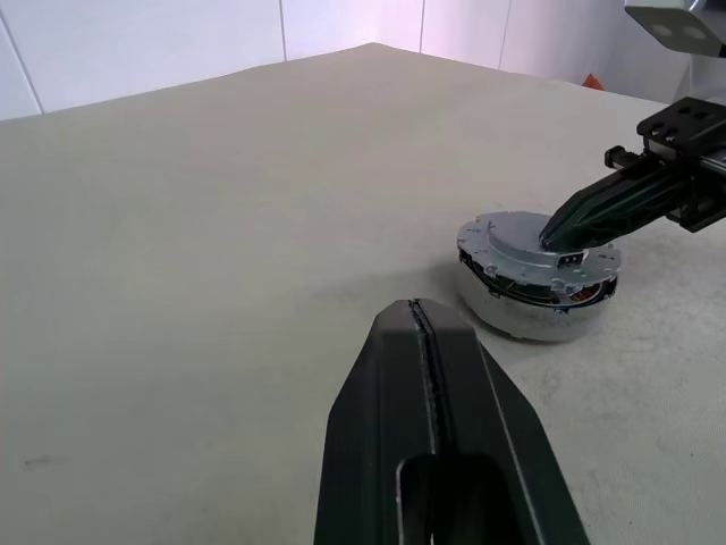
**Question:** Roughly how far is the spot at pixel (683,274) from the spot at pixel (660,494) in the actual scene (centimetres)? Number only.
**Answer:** 18.1

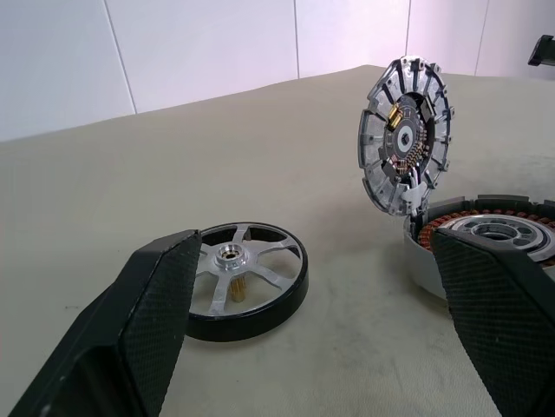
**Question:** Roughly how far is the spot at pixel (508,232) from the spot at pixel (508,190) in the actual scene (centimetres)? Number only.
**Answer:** 12.7

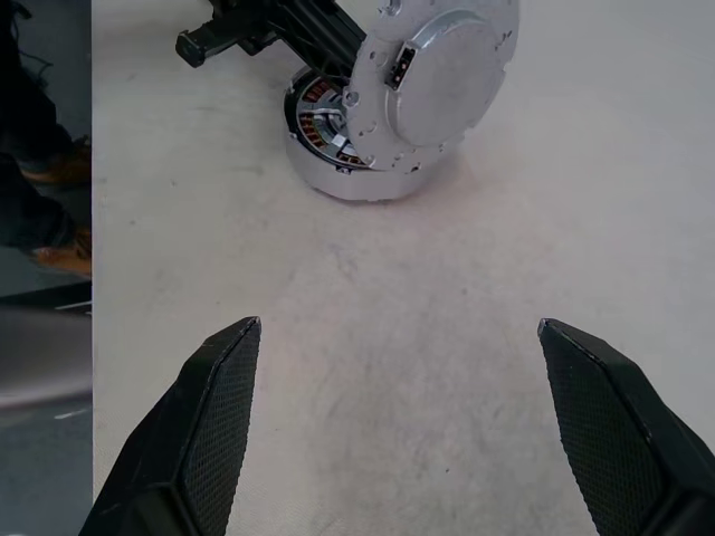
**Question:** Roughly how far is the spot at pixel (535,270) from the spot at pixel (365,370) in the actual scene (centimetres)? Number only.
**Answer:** 10.7

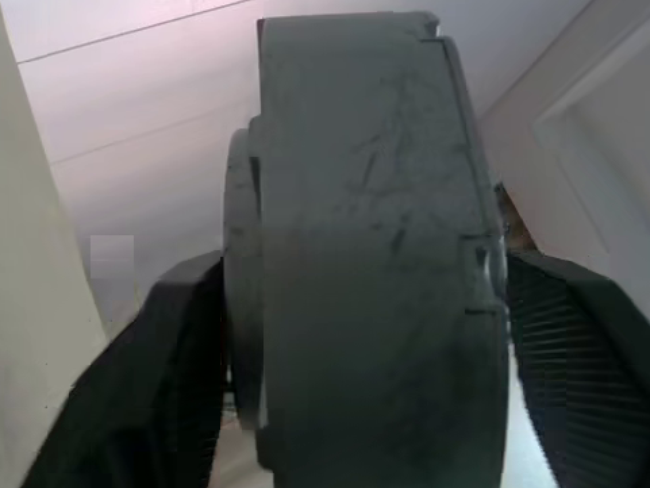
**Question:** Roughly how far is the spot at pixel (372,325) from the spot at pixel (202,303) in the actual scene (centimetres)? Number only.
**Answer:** 2.8

